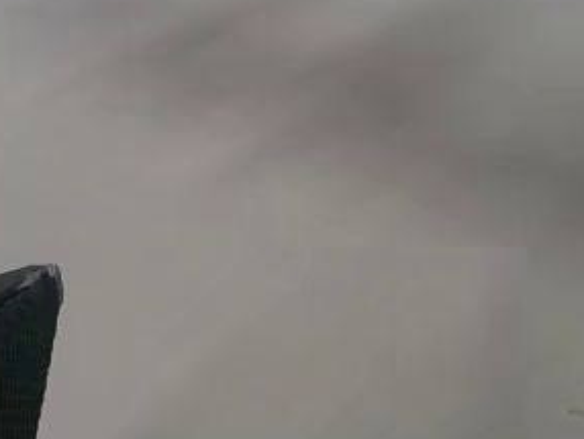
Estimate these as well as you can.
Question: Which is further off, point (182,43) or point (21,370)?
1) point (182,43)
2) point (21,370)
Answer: 1

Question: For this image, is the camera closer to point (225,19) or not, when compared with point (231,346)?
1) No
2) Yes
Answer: 1

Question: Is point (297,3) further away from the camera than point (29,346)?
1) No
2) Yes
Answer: 2

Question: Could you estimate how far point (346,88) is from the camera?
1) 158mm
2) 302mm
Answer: 2

